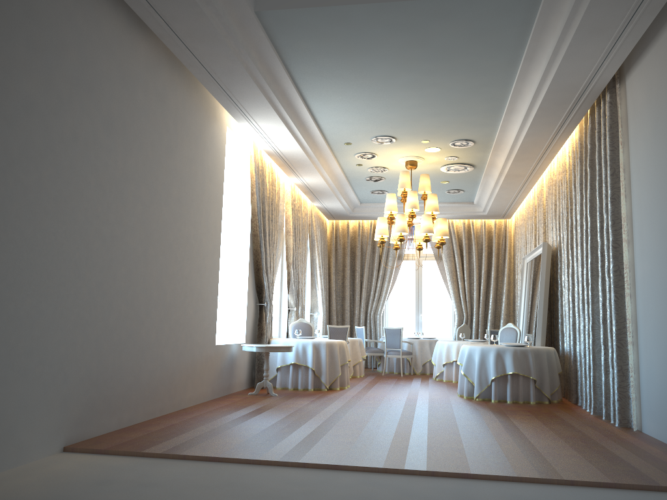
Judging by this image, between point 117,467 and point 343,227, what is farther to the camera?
point 343,227

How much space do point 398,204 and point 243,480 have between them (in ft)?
37.7

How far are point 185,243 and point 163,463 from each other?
3.31m

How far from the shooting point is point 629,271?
22.4ft

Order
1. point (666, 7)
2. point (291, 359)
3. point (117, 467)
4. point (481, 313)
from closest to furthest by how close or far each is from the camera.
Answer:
1. point (117, 467)
2. point (666, 7)
3. point (291, 359)
4. point (481, 313)

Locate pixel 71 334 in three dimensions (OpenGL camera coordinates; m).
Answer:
(-2.27, -0.73, -5.01)

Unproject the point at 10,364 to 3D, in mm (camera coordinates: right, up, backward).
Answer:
(-2390, -850, -4268)

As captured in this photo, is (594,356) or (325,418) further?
(594,356)

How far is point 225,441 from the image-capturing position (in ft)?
17.4

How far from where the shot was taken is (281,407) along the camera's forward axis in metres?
7.63

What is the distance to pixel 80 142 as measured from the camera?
201 inches

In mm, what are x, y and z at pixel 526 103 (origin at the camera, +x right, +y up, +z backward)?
(2668, 2029, -7981)

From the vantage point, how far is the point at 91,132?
5.29m

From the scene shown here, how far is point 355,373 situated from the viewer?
12559mm

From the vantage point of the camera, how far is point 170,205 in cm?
690

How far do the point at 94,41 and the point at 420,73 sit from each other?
3936 mm

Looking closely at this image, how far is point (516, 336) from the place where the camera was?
1042 centimetres

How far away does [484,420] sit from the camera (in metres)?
6.91

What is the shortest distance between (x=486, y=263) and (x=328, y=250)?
14.3 feet

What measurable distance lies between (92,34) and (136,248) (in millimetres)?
2118

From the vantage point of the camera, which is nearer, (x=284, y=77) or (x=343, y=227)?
(x=284, y=77)

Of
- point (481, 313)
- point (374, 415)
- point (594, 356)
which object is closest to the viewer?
point (374, 415)

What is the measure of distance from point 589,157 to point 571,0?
308 centimetres
